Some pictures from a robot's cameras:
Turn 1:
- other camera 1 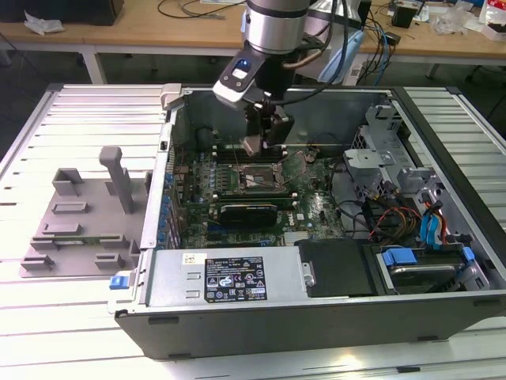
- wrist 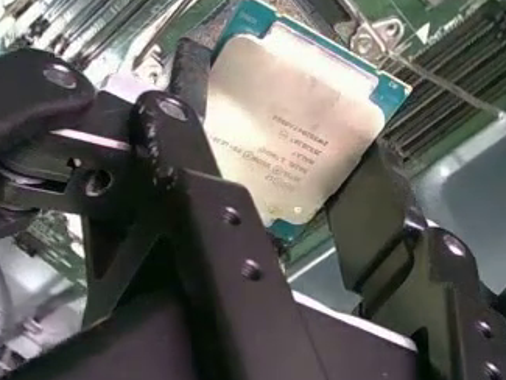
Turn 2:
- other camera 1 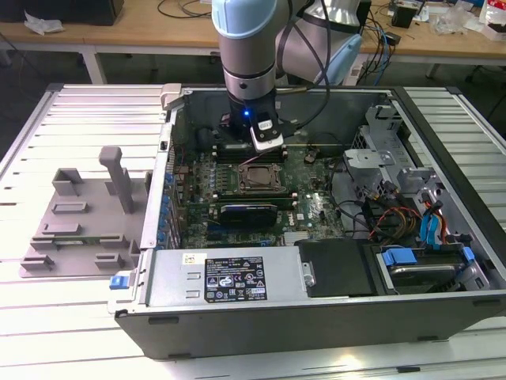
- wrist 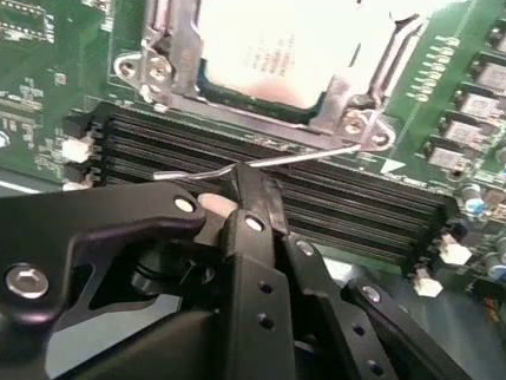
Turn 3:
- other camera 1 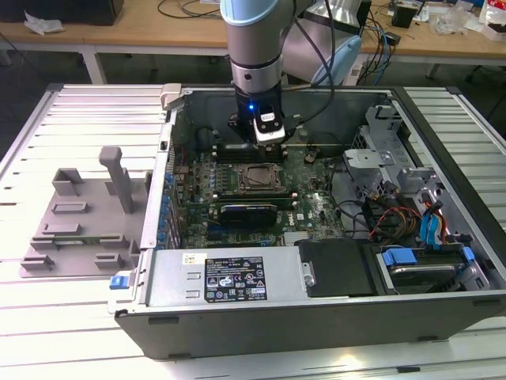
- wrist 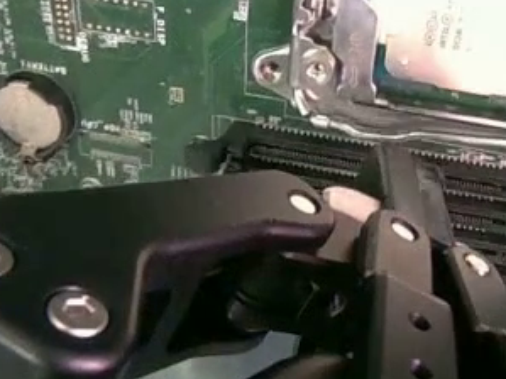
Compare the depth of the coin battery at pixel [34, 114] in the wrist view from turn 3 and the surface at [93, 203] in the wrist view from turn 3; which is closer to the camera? The surface at [93, 203] in the wrist view from turn 3.
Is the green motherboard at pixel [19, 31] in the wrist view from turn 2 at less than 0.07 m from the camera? No.
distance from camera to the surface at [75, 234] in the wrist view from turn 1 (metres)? 0.291 m.
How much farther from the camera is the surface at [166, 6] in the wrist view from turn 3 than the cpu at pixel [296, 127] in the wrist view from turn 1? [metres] 0.030 m.
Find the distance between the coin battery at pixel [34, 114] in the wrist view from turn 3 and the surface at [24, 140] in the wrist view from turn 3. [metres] 0.010 m.
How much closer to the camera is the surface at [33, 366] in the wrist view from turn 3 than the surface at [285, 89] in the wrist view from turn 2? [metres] 0.092 m.
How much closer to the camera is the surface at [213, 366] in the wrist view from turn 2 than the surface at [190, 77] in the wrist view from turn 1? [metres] 0.059 m.
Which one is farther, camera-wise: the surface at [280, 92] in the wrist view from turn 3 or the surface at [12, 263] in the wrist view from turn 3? The surface at [280, 92] in the wrist view from turn 3.
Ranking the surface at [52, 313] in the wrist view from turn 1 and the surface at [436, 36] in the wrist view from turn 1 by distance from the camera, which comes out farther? The surface at [52, 313] in the wrist view from turn 1.
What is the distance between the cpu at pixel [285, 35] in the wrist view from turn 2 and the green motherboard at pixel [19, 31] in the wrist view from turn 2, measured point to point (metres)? 0.096 m.
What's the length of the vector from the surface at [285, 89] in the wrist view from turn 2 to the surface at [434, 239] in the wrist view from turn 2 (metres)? 0.084 m.
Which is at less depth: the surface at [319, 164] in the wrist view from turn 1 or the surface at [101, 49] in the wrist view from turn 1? The surface at [319, 164] in the wrist view from turn 1.
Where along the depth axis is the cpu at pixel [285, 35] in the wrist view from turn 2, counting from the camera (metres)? 0.148 m.
